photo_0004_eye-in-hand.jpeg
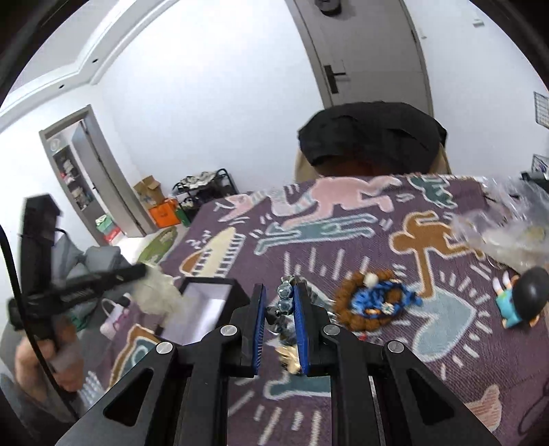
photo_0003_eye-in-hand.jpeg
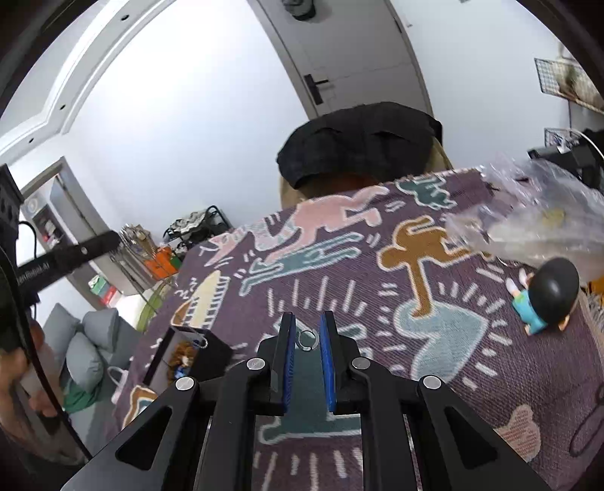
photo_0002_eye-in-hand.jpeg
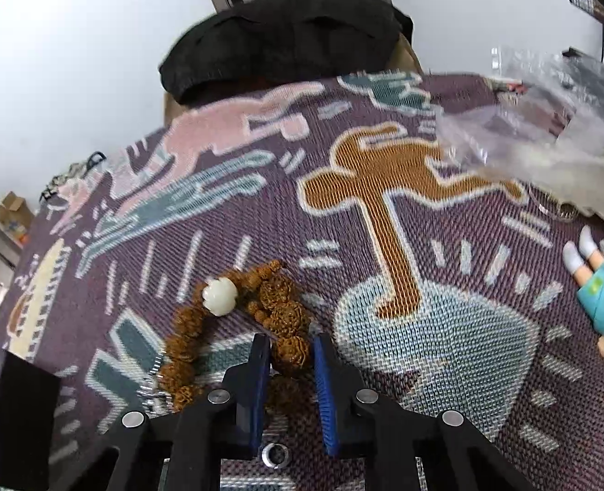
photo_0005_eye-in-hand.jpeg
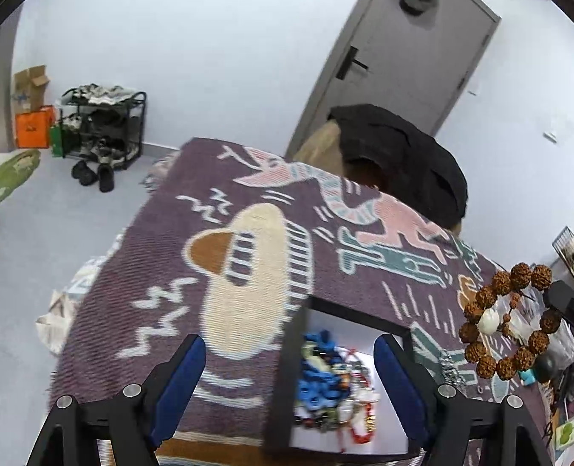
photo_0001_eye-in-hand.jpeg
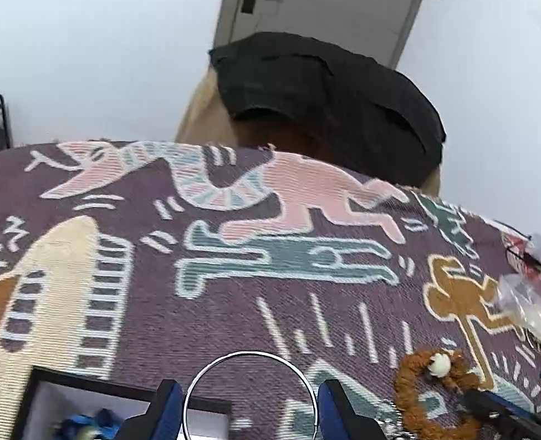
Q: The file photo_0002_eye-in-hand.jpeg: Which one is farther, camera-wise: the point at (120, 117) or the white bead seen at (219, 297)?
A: The point at (120, 117).
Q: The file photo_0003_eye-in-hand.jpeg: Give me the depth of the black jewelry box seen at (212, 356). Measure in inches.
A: About 11.0 inches.
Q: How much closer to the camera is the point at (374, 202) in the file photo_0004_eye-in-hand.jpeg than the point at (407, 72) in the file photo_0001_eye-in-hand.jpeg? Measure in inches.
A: 42.4 inches.
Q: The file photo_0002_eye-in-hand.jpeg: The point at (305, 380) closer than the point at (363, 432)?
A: No.
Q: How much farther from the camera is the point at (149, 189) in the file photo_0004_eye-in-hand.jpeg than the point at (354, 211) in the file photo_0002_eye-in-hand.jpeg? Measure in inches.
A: 79.2 inches.
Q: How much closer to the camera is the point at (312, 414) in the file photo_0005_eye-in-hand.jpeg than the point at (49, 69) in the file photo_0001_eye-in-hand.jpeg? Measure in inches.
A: 43.2 inches.
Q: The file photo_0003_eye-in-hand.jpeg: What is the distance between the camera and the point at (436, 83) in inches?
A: About 37.8 inches.
